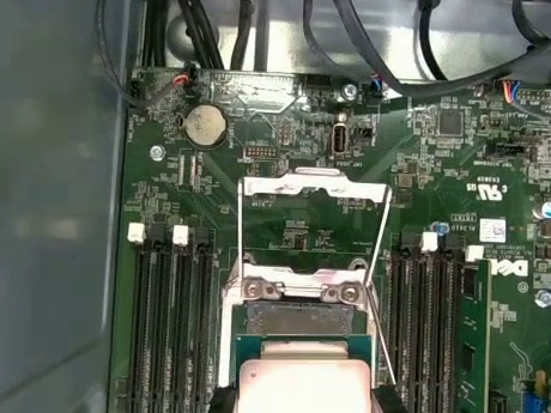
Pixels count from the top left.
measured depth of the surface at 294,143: 24 cm
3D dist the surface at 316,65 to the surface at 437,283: 13 cm
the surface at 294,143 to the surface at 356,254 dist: 6 cm
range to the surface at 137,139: 24 cm
